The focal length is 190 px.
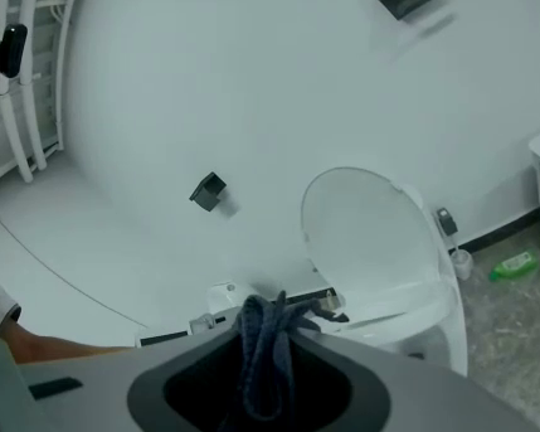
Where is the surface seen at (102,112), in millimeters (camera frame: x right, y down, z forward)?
(-1086, -716, 933)

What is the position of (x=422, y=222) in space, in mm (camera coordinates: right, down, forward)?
(375, 8, 402)

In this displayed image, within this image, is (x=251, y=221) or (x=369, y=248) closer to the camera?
(x=369, y=248)

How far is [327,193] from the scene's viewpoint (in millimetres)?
489

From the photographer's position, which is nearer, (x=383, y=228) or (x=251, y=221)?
(x=383, y=228)

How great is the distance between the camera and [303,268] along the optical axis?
1.151 meters

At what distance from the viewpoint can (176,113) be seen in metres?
0.817

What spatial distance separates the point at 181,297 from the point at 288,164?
5.067 ft

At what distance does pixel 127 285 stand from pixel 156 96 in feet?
4.840

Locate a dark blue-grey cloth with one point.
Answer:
(262, 353)

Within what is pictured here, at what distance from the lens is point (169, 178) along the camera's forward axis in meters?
1.081

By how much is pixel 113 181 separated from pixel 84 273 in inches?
32.21

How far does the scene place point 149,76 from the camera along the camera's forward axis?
28.69 inches

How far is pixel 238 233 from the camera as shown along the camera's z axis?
1162mm

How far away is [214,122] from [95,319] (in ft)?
5.587

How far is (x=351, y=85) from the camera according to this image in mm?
555

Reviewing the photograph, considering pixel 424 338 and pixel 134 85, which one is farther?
pixel 134 85

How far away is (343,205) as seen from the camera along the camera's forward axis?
1.623ft
